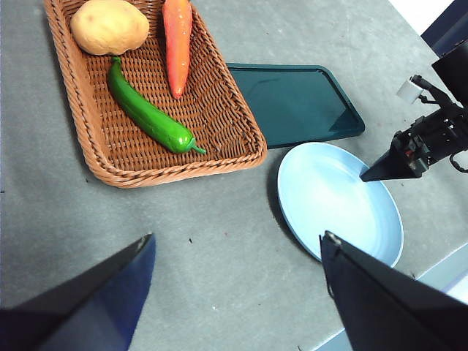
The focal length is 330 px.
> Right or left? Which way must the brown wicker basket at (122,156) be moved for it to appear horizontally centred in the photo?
Right.
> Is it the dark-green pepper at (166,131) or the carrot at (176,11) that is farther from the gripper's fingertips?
The carrot.
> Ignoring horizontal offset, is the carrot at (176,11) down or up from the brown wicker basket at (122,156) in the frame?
Up.
